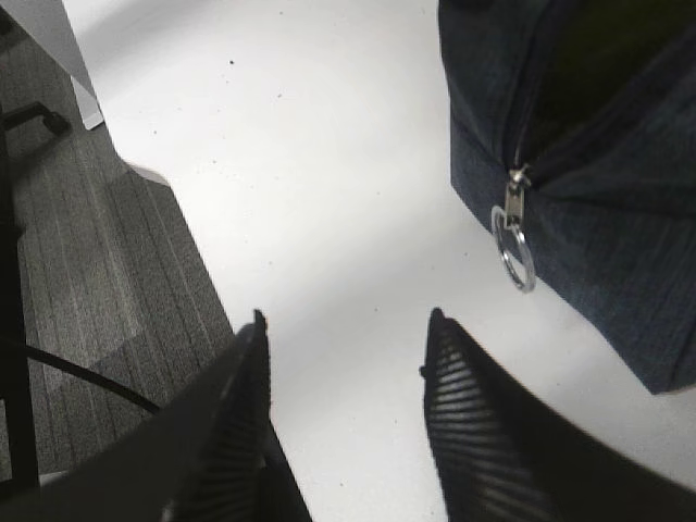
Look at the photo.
The bag at (573, 92) is positioned to the gripper's right.
The bag at (573, 92) appears at a camera distance of 0.14 meters.
The up/down move of the end effector in its own frame that lines it up with the bag at (573, 92) is 0.05 meters up.
